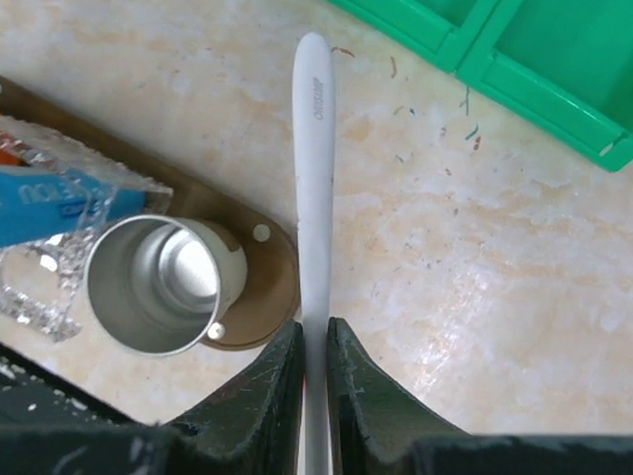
- please estimate depth for the point at (1, 402)
Use cm. Answer in a sentence.
- The camera is separated from the point at (1, 402) by 41.6 centimeters.
- Under 84 centimeters from the camera, the point at (450, 230)?
- Yes.
- Report the depth value at the point at (356, 107). Use cm. Answer in a sentence.
- From the lens, the point at (356, 107) is about 37.1 centimeters away.
- Do you think the point at (317, 264) or the point at (576, 364) is closer to the camera? Answer in a sentence.
- Of the point at (317, 264) and the point at (576, 364), the lower depth value goes to the point at (317, 264).
- Estimate the depth separation of the point at (0, 344) relative to the point at (567, 156). Use cm. Answer in a sentence.
- Along the optical axis, the point at (0, 344) is offset behind the point at (567, 156) by 6.3 centimeters.
